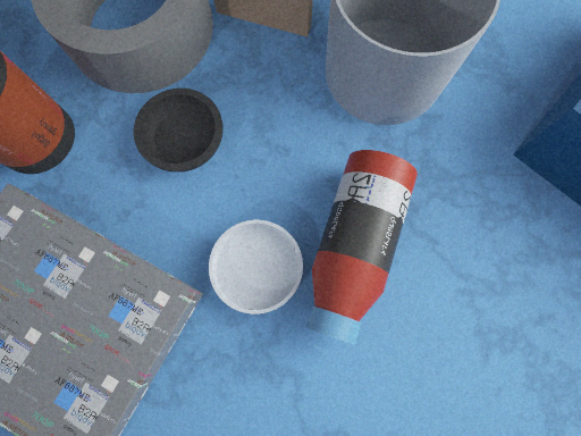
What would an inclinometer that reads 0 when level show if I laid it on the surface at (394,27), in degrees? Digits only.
1
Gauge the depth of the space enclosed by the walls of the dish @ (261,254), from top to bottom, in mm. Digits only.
11
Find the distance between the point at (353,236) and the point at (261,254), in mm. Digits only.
68
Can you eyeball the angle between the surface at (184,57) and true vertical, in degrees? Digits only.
0
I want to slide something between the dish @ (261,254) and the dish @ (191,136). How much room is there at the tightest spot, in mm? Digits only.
47
